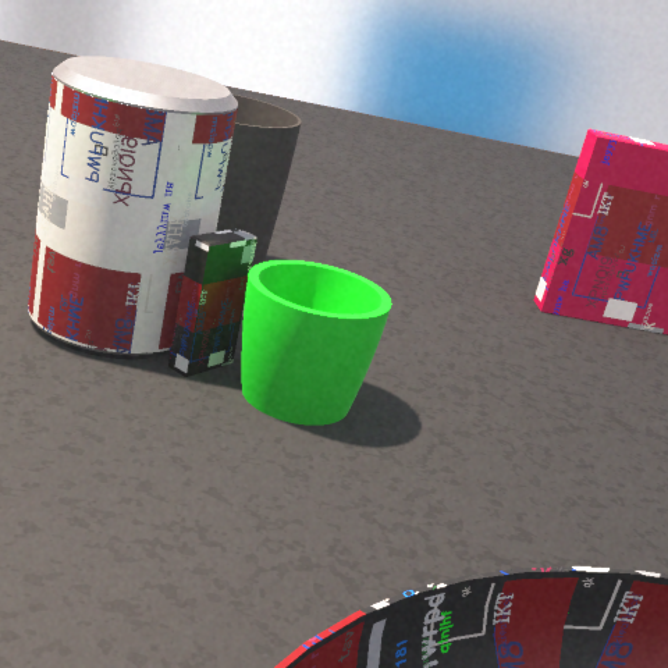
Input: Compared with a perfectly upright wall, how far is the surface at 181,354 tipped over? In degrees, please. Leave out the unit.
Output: 0
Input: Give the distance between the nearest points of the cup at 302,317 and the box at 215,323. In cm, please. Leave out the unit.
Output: 0.6
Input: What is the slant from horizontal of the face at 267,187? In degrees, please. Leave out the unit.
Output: 87
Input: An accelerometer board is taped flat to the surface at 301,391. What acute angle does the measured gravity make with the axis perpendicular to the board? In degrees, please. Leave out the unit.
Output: 81
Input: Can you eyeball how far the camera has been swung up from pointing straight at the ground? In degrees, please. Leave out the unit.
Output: 68
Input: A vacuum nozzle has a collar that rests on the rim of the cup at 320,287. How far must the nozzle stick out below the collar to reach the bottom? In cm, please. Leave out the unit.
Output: 4.3
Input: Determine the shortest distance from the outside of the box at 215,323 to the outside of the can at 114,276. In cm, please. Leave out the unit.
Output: 0.5
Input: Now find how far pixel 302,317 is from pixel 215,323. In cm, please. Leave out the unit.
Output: 5.4
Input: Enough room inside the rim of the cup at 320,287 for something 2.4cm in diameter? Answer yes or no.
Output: yes
